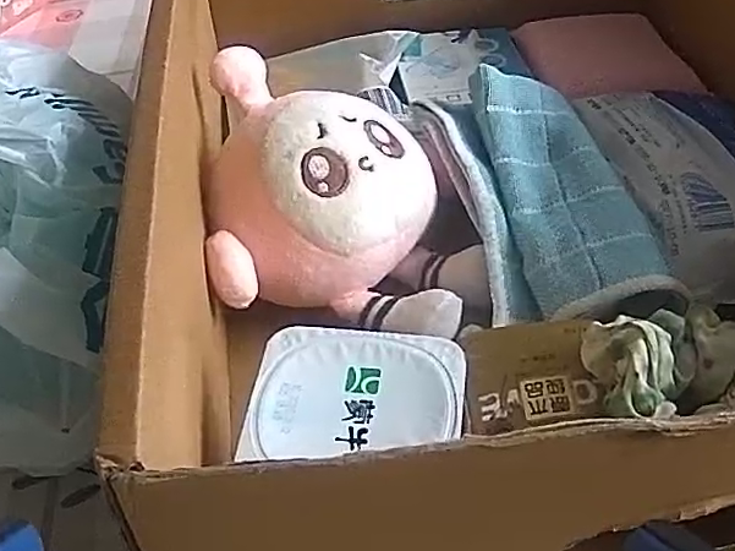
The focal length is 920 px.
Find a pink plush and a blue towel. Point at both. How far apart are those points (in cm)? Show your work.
Pink plush: at (321, 189), depth ≈ 35.5 cm
Blue towel: at (593, 255), depth ≈ 35.2 cm
Gap in the image plane ≈ 11.1 cm
Depth gap = 35.5 − 35.2 = 0.3 cm
Distance = √(gap in the image plane² + depth gap²) = √(11.1² + 0.3²) = 11.1 cm
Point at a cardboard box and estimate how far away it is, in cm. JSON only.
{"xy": [464, 549], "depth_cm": 22.7}
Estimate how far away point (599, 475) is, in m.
0.209
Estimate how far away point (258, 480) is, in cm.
20.0
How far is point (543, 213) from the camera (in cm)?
38.0
